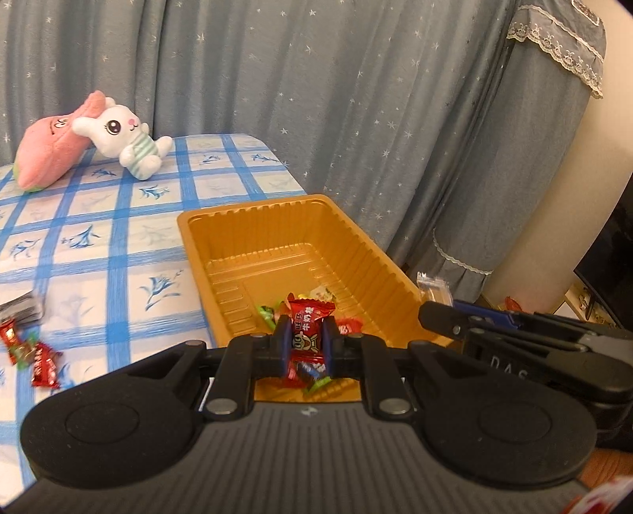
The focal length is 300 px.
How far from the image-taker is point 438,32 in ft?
2.44

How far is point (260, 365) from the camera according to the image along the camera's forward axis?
9.3 cm

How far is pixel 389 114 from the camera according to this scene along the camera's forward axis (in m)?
0.95

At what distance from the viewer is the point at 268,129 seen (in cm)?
81.9

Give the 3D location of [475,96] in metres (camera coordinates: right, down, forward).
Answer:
(0.686, -0.632, 0.955)

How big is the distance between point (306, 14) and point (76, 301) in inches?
31.80

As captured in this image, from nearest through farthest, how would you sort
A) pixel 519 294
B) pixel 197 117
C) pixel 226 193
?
pixel 226 193, pixel 197 117, pixel 519 294

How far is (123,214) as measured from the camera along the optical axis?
1.280 feet

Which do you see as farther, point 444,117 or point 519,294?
point 519,294

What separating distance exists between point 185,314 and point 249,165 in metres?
0.38

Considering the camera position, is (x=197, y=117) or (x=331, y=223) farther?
(x=197, y=117)

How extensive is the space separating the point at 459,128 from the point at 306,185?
0.70m

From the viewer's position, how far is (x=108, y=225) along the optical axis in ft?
1.20

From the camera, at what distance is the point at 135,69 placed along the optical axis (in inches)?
19.93

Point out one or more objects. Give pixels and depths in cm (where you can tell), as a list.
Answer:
- ribbed orange tray (356,245): 36.5 cm
- pink plush toy (50,148)
- worktop (119,253): 33.4 cm
- red-wrapped candy (307,328): 14.0 cm
- white plush rabbit (125,142): 40.6 cm
- dark silvery packet (22,307)

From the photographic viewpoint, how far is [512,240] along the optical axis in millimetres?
1058

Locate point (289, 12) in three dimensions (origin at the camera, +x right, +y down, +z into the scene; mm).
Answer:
(-52, -622, 586)

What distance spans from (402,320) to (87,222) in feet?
1.51
